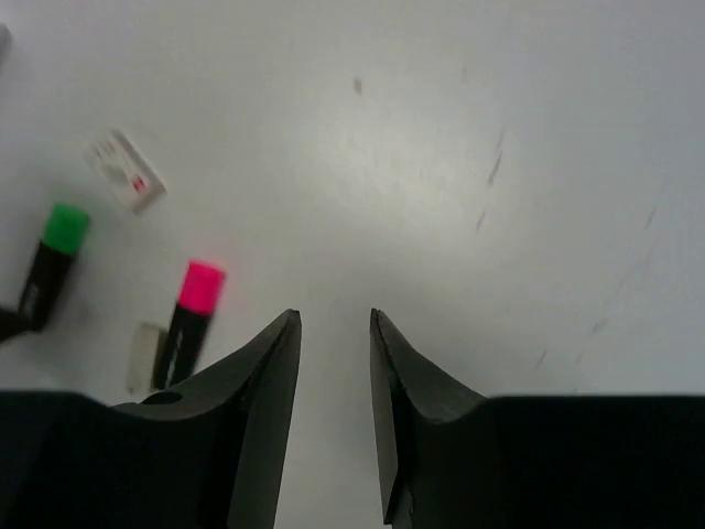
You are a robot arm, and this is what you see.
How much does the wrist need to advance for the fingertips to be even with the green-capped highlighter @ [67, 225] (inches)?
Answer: 5.9 inches
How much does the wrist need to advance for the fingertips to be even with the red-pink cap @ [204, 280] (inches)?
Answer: 4.3 inches
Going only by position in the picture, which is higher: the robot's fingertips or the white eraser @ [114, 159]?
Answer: The white eraser @ [114, 159]
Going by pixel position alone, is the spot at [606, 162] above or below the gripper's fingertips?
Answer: Above
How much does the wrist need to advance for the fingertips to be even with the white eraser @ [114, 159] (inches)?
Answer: 7.0 inches
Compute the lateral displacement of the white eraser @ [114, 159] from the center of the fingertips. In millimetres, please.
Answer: Left: 170 millimetres
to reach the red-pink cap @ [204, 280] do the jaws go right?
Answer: Nope
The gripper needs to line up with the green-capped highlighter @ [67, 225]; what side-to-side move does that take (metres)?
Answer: Left: 0.212 metres
